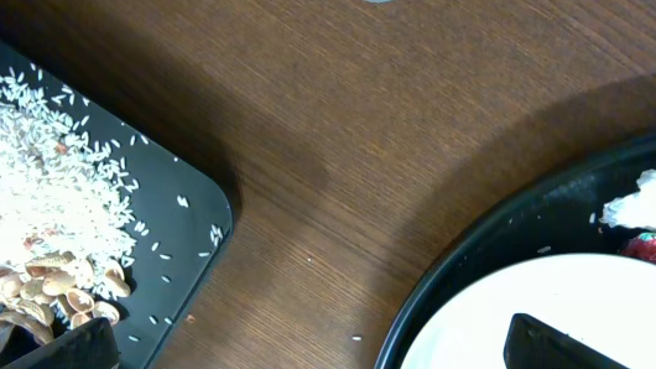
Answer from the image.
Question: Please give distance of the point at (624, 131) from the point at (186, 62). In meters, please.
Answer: 0.244 meters.

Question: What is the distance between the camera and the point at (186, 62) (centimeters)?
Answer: 23.3 centimeters.

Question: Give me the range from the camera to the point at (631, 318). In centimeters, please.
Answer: 22.1 centimeters.

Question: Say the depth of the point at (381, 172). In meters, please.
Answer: 0.231 meters.

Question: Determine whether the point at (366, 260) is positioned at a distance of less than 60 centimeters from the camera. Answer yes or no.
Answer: Yes.

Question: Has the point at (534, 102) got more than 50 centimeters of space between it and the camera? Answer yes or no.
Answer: No.

